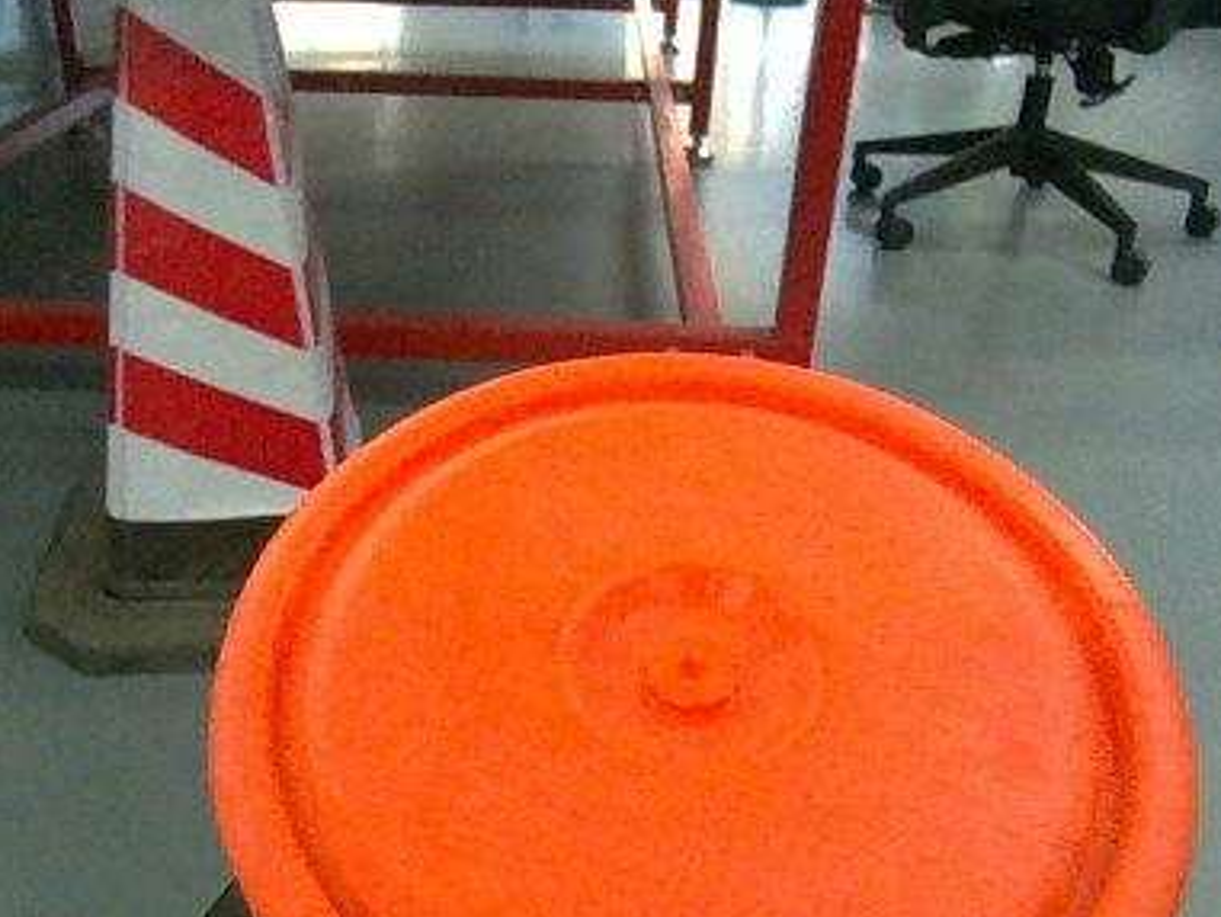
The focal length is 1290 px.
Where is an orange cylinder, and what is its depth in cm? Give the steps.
Pixel: (703, 812)
Opposite edges: (219, 832), (1196, 832)
Apparent size = 1196 − 219 = 977 px
Physical size ≈ 4.7 cm
Distance from the camera = focal length × physical size / apparent size = 1290 × 4.7 / 977 = 6.2 cm
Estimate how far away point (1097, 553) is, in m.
0.07
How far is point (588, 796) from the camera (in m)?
0.06
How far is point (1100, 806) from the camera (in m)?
0.06
